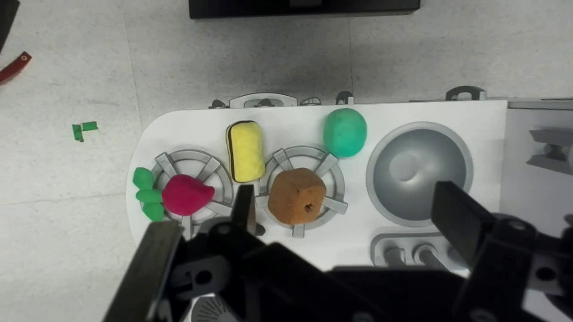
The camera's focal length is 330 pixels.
What depth does the camera see pixel 37,134 at? -> 94.3 centimetres
Depth estimate for the white counter at 289,126, please. -> 51.4 centimetres
Range to the brown plushie at 296,196? -> 46.0 centimetres
Length of the straight line joining the brown plushie at 296,196 and the burner at 190,154? -> 18.2 centimetres
So how far is the pink plushie at 186,195 from the sink at 425,179? -> 37.7 centimetres
